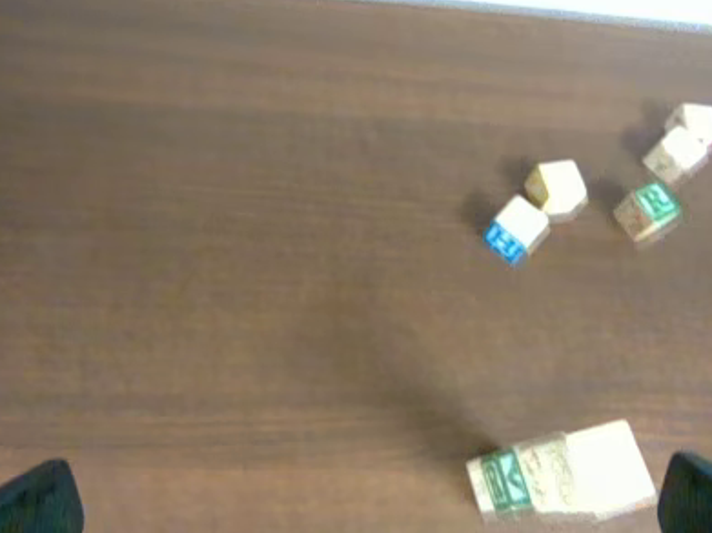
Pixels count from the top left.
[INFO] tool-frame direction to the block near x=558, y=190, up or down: Down.
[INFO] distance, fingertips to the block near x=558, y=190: 395 mm.
